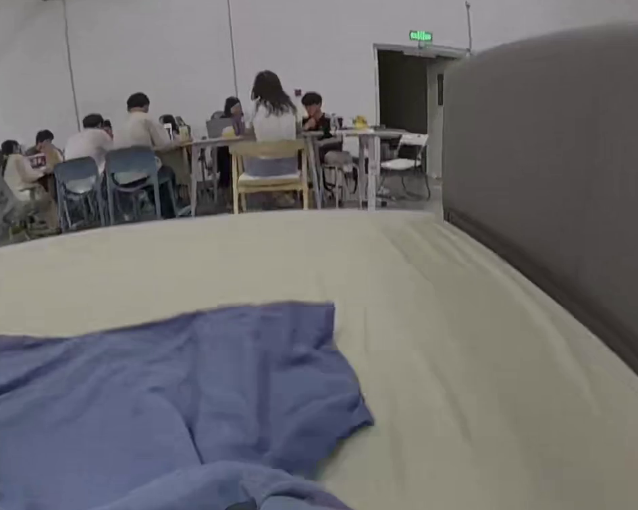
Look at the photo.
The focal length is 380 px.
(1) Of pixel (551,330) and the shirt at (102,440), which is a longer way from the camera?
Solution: pixel (551,330)
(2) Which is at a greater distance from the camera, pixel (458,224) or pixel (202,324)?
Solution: pixel (458,224)
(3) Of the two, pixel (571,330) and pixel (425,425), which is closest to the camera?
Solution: pixel (425,425)
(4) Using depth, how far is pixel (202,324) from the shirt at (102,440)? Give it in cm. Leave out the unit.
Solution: 22.6
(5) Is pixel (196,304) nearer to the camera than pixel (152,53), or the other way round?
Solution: pixel (196,304)
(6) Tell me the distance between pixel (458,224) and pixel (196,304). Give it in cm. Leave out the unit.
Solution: 84.8
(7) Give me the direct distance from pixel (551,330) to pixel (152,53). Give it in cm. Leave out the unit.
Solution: 632.2
